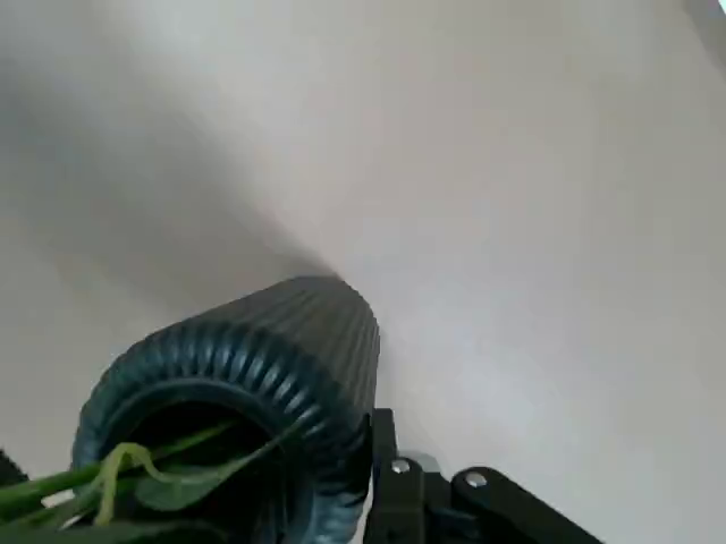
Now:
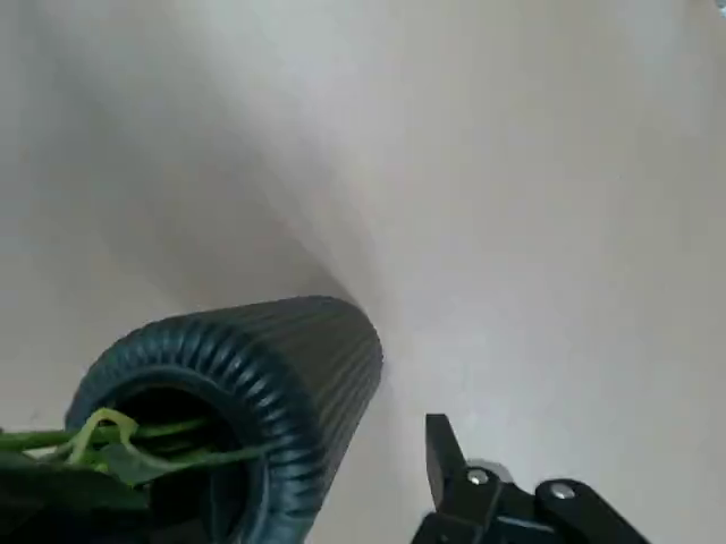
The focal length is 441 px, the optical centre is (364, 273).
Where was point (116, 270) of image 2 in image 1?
[118, 294]
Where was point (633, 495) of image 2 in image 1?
[630, 418]
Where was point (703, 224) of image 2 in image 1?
[663, 170]
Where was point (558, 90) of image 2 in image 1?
[524, 60]
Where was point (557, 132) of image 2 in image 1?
[528, 100]
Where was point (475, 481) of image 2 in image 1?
on the gripper
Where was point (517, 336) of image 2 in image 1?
[516, 295]
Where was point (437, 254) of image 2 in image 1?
[434, 231]
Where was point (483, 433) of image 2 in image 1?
[497, 388]
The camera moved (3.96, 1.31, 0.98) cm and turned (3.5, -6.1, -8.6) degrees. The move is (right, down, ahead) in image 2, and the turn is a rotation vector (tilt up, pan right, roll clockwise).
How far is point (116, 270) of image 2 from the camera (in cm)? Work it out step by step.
Match in image 1: (118, 294)
Lens distortion: small
With the camera's turn undone = (118, 294) rotated by (-3.5, 6.1, 8.6) degrees = (173, 287)
Parallax in x = 173 - 116 = 57 px
Pixels from centre = 173 - 364 = -191 px
Depth = (focal length * move right - pixels from centre * move ahead) / parallax = (441 * 3.96 - (-191) * 0.98) / 57 = (1746.36 - (-187.18)) / 57 = 1933.54 / 57 = 33.9 cm
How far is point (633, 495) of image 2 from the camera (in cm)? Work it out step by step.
Match in image 1: (630, 418)
Lens distortion: small
With the camera's turn undone = (630, 418) rotated by (-3.5, 6.1, 8.6) degrees = (677, 507)
Parallax in x = 677 - 633 = 44 px
Pixels from centre = 677 - 364 = 313 px
Depth = (focal length * move right - pixels from centre * move ahead) / parallax = (441 * 3.96 - 313 * 0.98) / 44 = (1746.36 - 306.74) / 44 = 1439.62 / 44 = 32.7 cm
